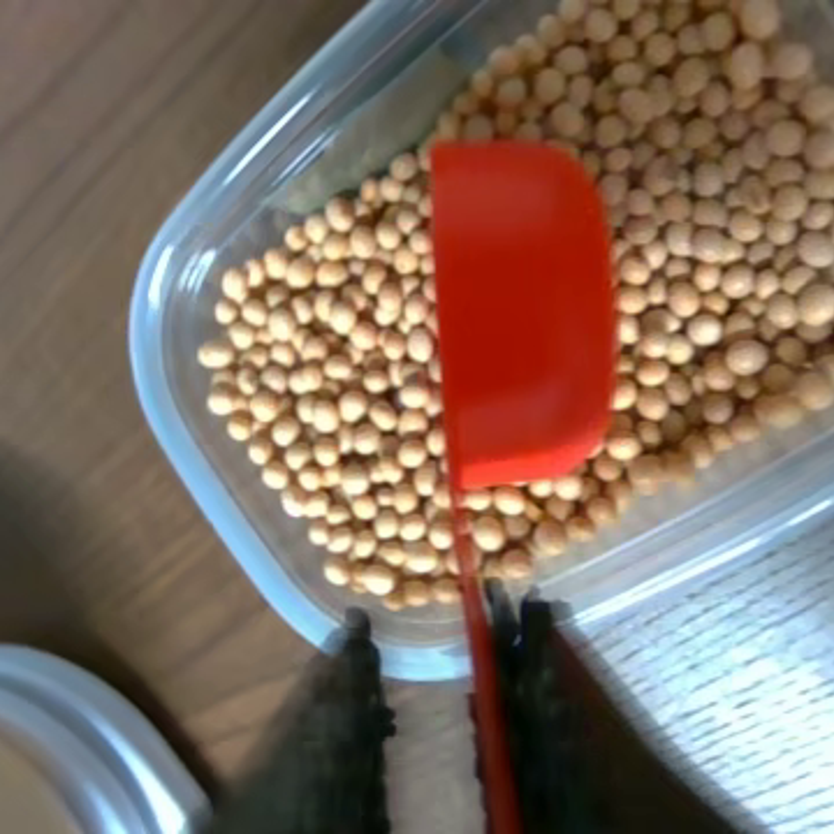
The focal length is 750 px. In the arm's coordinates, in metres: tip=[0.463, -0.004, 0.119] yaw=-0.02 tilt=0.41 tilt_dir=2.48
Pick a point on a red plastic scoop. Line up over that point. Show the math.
Red plastic scoop: pixel (520, 239)
Spot straight below the gripper: (539, 517)
Gap right in the image ≈ 0.003 m
Gap up in the image ≈ 0.056 m
Image right, in the arm's axes = (cos(yaw), sin(yaw)) = (cos(-0.02), sin(-0.02)) = (1.000, -0.020)
Image up, in the arm's axes = (-sin(yaw), cos(yaw)) = (0.020, 1.000)
Move = gap right × image right + gap up × image up = 0.003 × (1.000, -0.020) + 0.056 × (0.020, 1.000) = (0.004, 0.056) m
Goal = tip + move = (0.463, -0.004) + (0.004, 0.056) = (0.467, 0.052) m
Length of the move = √(0.004² + 0.056²) = 0.056 m
Lined up before moving (within 0.02 m)? 0.056 ≥ 0.02, so no
